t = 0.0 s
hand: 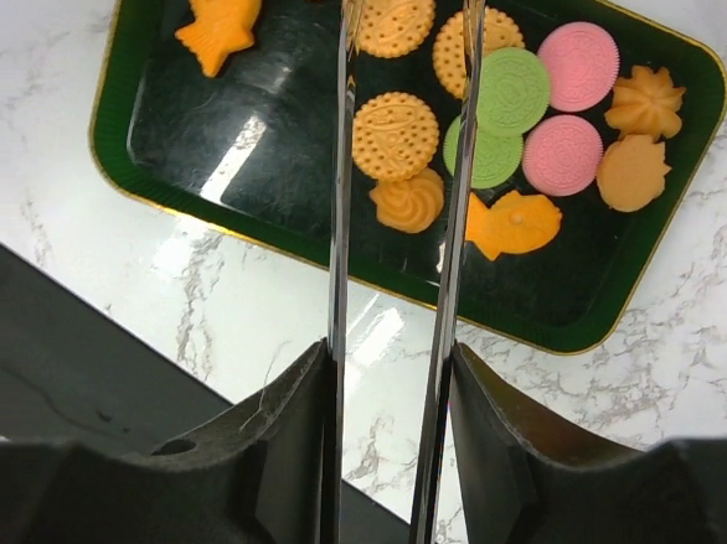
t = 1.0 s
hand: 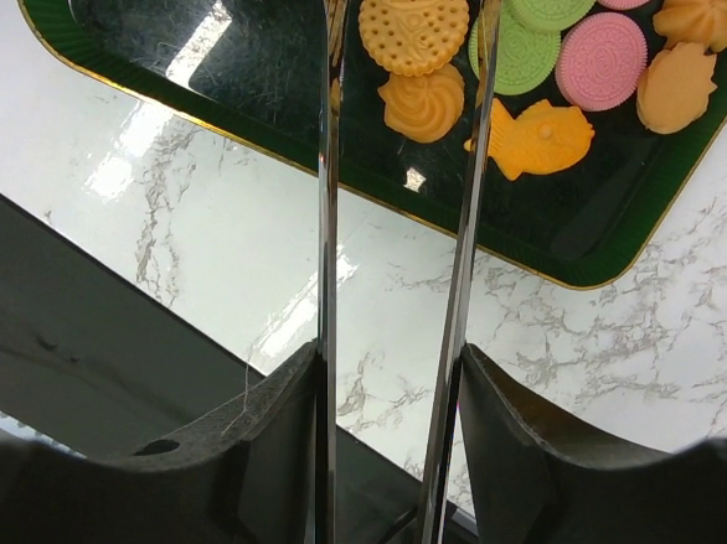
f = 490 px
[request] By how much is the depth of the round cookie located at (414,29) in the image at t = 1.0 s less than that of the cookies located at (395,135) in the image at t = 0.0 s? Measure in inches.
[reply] 1.8 inches
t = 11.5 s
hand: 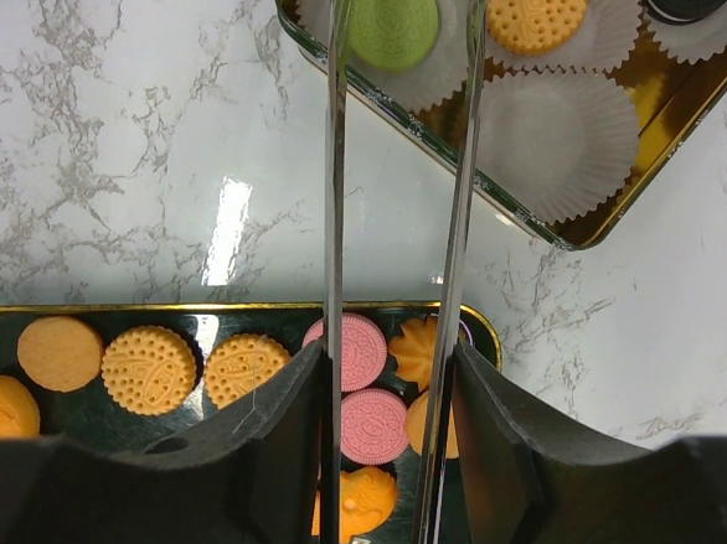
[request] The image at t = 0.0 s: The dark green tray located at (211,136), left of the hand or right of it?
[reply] left
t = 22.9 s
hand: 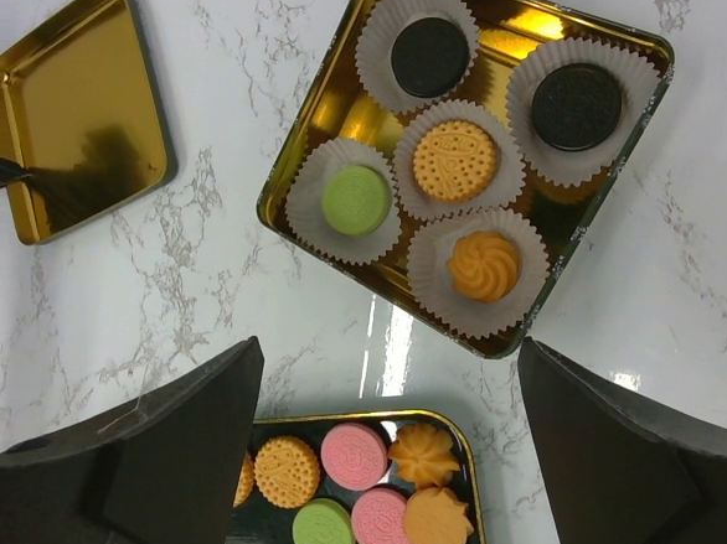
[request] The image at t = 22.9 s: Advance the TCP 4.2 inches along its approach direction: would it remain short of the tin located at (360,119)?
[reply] yes
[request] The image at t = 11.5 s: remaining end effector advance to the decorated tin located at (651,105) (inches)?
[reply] 4.8 inches
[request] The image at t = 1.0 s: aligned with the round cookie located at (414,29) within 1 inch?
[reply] no
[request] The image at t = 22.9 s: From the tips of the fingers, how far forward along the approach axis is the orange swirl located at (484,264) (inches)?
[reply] 4.2 inches
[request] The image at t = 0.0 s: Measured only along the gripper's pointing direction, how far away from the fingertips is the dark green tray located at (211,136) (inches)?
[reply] 6.5 inches
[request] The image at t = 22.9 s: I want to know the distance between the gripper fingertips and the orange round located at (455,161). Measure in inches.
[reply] 6.6 inches
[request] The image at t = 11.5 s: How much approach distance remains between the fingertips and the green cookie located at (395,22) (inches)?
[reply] 6.2 inches
